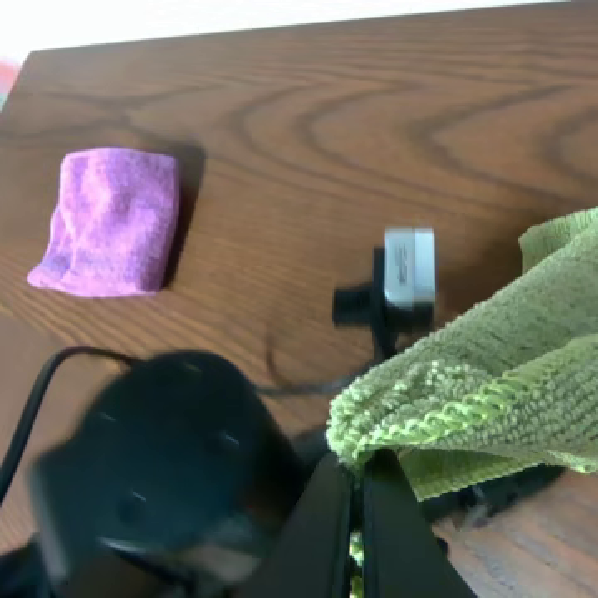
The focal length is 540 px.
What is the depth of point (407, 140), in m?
0.380
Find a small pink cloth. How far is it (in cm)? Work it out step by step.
Location: (117, 208)
Edges: (91, 297), (124, 149)
Size in the image = √((124 - 91)² + (297 - 149)²) = 152 px
Real size ≈ 13.1 cm
Distance from the camera = focal length · real size / size in the image = 540 · 13.1 / 152 = 46.5 cm
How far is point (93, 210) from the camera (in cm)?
47.6
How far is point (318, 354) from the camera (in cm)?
36.4
